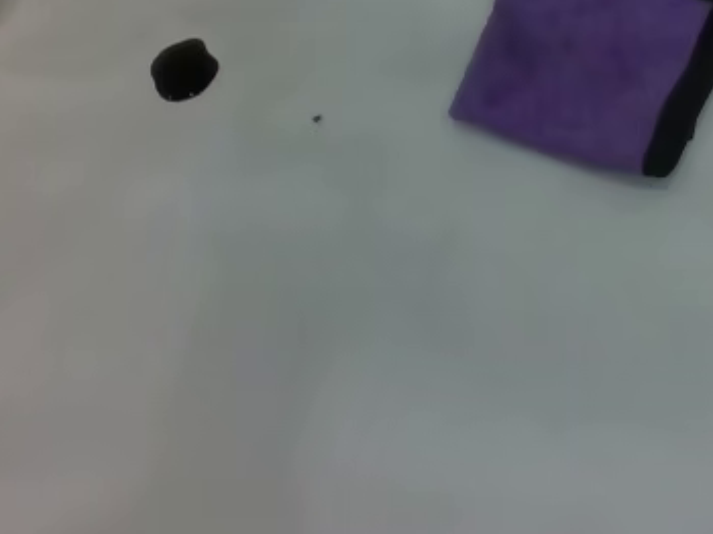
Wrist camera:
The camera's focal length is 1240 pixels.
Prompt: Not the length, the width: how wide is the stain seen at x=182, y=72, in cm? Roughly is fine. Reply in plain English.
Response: The width of the stain seen at x=182, y=72 is 3 centimetres.

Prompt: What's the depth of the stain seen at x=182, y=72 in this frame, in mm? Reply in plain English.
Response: The stain seen at x=182, y=72 lies at roughly 610 millimetres from the camera.

